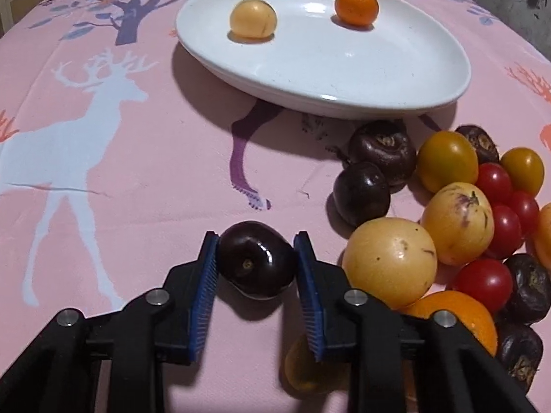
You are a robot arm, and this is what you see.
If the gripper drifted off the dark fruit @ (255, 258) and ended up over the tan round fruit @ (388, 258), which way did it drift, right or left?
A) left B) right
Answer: B)
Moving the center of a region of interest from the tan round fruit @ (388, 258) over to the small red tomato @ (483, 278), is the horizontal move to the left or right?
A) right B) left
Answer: A)
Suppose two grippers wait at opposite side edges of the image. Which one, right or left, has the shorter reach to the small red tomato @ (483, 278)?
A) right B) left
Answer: A)
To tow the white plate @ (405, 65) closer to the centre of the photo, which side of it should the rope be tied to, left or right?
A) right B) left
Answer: B)
